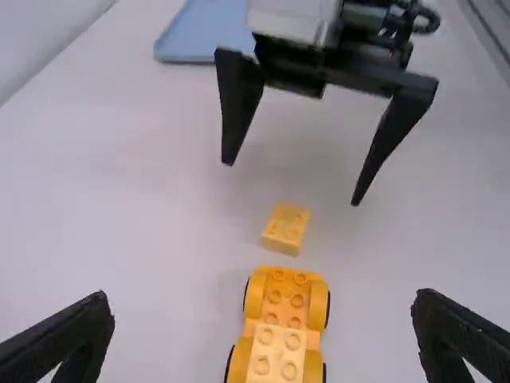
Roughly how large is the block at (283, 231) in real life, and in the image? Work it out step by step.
Real span ≈ 4.3 cm
Opposite edges: (278, 251), (292, 204)
Span in the image = √((292 − 278)² + (251 − 204)²) = 49 px
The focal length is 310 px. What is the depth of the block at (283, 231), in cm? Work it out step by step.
Distance = focal length × real span / span in the image = 310 × 4.3 / 49 = 27.2 cm
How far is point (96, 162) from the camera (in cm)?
34.1
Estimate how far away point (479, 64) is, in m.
0.446
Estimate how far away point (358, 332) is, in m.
0.224
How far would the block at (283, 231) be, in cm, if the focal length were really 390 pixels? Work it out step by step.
Distance = focal length × real span / span in the image = 390 × 4.3 / 49 = 34.2 cm
